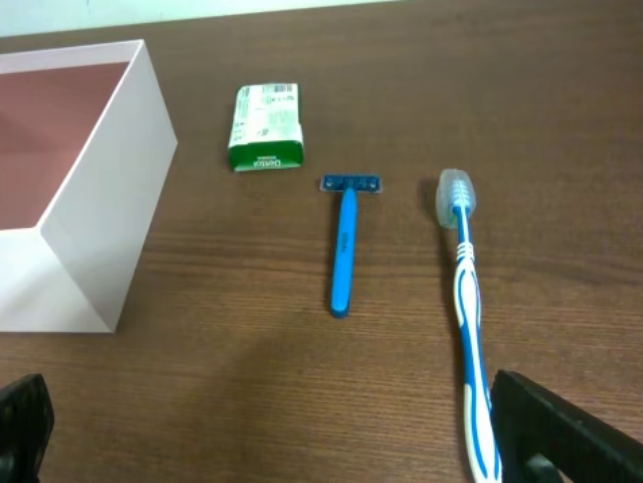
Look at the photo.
[INFO] lateral correction for the blue-and-white toothbrush at (457, 200): right: 12.0 cm
[INFO] fingertip plane to the blue razor at (349, 184): 22.7 cm
[INFO] lateral move to align with the box at (2, 158): left: 24.5 cm
[INFO] the blue razor at (349, 184) offset left or right: right: 6.2 cm
